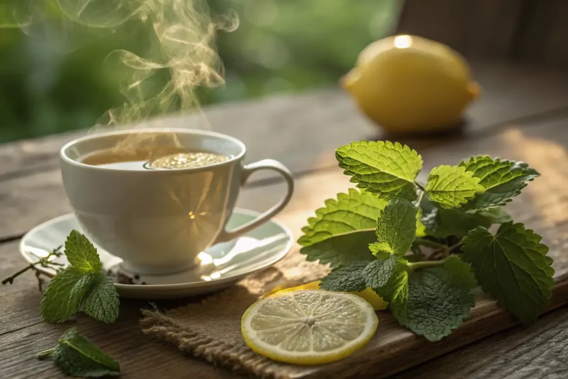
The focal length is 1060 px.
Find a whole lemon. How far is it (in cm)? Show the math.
Position in the image: (410, 84)
Edges: (346, 75), (477, 94)
Size in pixels = √((477 − 346)² + (94 − 75)²) = 132 px
Actual size ≈ 10.8 cm
Depth = focal length × actual size ÷ size in pixels = 1060 × 10.8 ÷ 132 = 86.7 cm
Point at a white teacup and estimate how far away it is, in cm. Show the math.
Position in the image: (161, 200)
Edges: (70, 202), (290, 195)
Size in pixels = √((290 − 70)² + (202 − 195)²) = 220 px
Actual size ≈ 11.0 cm
Depth = focal length × actual size ÷ size in pixels = 1060 × 11.0 ÷ 220 = 53.0 cm
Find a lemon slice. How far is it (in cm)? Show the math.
Position in the image: (309, 326)
Edges: (241, 329), (377, 323)
Size in pixels = √((377 − 241)² + (329 − 323)²) = 136 px
Actual size ≈ 5.9 cm
Depth = focal length × actual size ÷ size in pixels = 1060 × 5.9 ÷ 136 = 46.0 cm
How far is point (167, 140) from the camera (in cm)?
58.9
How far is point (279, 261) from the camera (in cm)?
54.3
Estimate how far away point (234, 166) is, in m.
0.539
